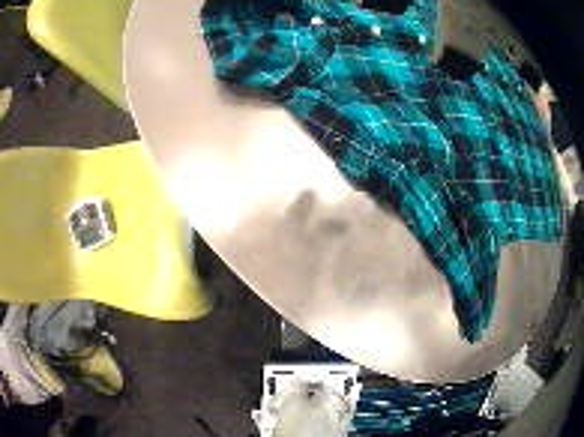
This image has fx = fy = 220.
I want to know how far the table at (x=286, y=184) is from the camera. About 21.7 centimetres
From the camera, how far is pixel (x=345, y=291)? About 21.7 centimetres
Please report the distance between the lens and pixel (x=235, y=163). About 21.4 centimetres
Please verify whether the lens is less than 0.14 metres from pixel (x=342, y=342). No
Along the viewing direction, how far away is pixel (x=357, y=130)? About 20.7 centimetres
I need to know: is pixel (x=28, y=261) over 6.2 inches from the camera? Yes
